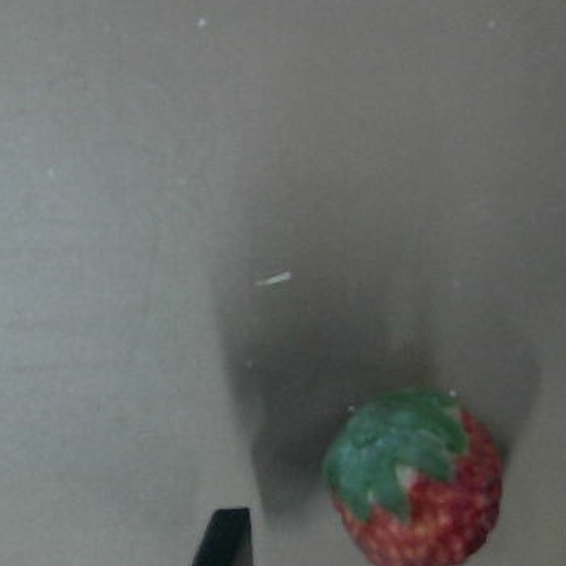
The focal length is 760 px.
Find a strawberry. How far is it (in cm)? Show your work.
Position in the image: (412, 467)
Endpoints: (376, 399), (458, 563)
Span in the image = sqrt((458 - 376)^2 + (563 - 399)^2) = 183 px
Real span: about 3.2 cm
Distance = focal length * real span / span in the image = 760 * 3.2 / 183 = 13.3 cm
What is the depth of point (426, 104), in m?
0.131
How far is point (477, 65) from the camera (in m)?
0.130
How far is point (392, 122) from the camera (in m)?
0.132
